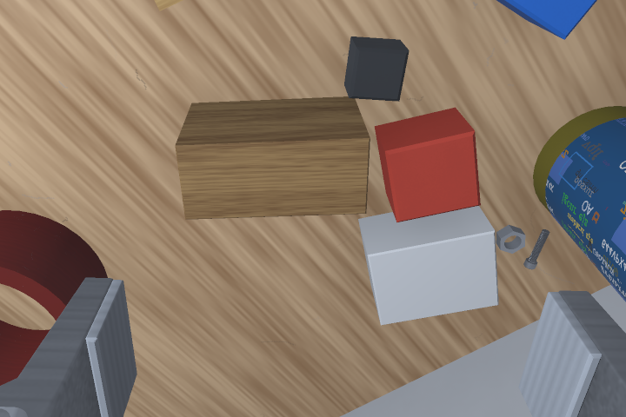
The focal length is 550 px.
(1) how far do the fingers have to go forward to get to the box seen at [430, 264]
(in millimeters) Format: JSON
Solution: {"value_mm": 144}
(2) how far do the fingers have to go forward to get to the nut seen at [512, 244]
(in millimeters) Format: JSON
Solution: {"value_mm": 178}
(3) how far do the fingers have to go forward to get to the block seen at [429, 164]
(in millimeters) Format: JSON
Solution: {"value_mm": 146}
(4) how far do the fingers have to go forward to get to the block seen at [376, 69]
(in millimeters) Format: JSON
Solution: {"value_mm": 154}
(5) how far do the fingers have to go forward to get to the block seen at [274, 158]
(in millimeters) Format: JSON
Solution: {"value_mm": 124}
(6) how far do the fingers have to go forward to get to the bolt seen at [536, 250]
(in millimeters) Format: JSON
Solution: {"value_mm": 177}
